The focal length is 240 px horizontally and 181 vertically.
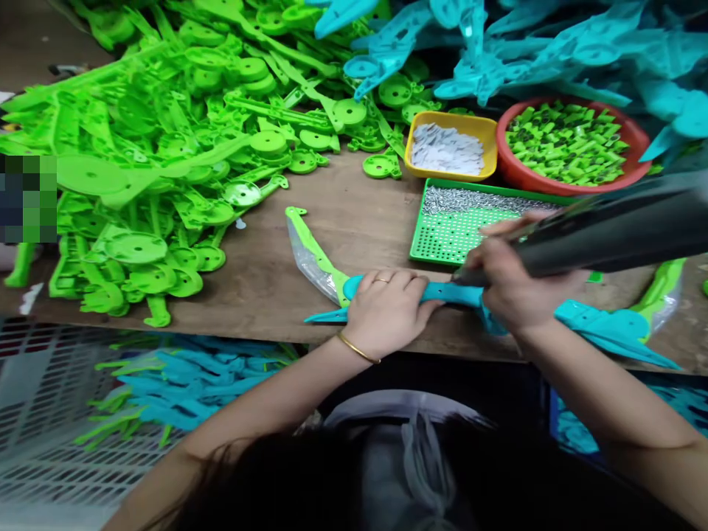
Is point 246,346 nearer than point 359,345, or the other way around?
point 359,345

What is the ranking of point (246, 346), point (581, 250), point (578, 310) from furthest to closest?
point (246, 346), point (578, 310), point (581, 250)

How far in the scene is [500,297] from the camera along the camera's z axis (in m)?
0.156

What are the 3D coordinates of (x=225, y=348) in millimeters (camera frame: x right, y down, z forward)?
(-393, 344, 817)

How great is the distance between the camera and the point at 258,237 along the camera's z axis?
351mm

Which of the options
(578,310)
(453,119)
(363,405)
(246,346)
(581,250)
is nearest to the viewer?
(581,250)

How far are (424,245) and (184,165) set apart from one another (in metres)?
0.291

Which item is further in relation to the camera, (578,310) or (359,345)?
(578,310)

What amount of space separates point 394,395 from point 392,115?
53.4 cm

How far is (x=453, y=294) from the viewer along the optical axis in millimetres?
281

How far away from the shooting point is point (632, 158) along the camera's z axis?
0.834 ft

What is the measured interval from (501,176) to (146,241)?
0.445m

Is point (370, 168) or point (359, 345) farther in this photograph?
point (370, 168)

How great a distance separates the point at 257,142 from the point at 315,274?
0.775 feet

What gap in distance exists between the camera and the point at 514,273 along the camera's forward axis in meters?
0.144

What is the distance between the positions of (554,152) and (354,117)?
276 millimetres

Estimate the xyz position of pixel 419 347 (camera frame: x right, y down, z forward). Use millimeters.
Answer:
(85, 139, 296)

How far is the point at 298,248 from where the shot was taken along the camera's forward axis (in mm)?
320

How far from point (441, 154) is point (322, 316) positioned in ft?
1.045

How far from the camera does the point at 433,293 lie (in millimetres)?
280

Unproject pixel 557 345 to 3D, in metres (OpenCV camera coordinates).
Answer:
(0.167, 0.087, 0.173)

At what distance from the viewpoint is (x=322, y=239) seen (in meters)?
0.337

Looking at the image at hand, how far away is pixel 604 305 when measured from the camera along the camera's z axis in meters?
0.283
